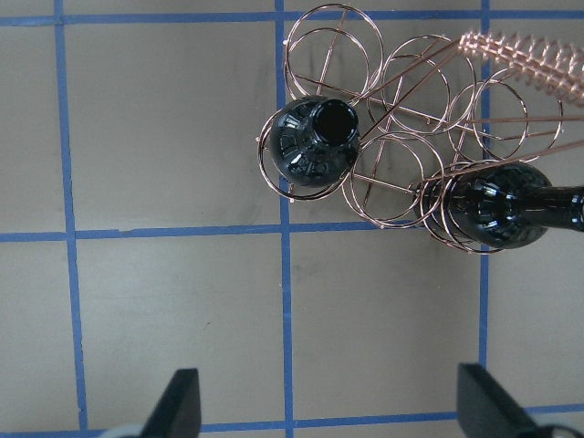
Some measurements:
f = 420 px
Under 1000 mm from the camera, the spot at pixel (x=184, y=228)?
yes

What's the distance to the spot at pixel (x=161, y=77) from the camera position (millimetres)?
Close to 470 mm.

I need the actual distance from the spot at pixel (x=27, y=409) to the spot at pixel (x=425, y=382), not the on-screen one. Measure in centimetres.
About 47.6 cm, straight-line.

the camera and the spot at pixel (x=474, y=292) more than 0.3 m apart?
yes

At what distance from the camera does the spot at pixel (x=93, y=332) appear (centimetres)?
About 49.1 cm from the camera.

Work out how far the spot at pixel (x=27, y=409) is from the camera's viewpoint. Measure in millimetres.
Its depth is about 494 mm.

